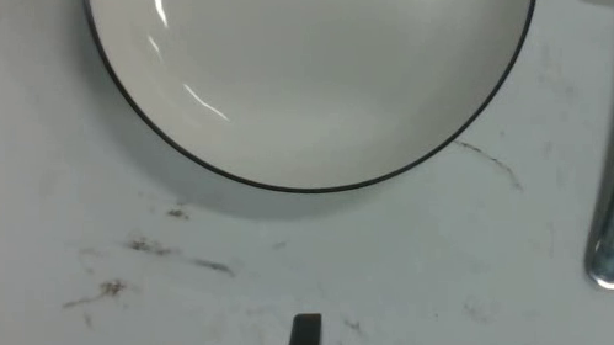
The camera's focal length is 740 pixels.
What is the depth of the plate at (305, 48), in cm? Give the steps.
Actual span ≈ 16.5 cm
Opposite edges: (100, 49), (518, 49)
Apparent span = 518 - 100 = 418 px
Distance = focal length · actual span / apparent span = 740 · 16.5 / 418 = 29.2 cm
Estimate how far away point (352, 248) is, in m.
0.33
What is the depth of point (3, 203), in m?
0.32
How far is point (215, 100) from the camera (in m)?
0.32
